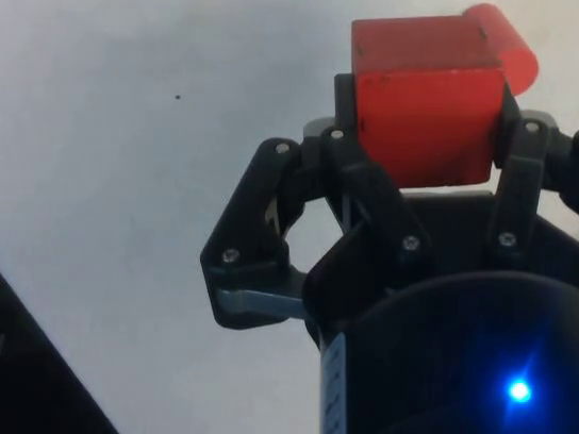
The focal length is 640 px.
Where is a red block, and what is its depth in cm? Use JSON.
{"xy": [429, 74], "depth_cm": 18.5}
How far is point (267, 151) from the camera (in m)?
0.182
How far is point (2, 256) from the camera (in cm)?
45.1
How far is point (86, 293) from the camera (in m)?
0.478
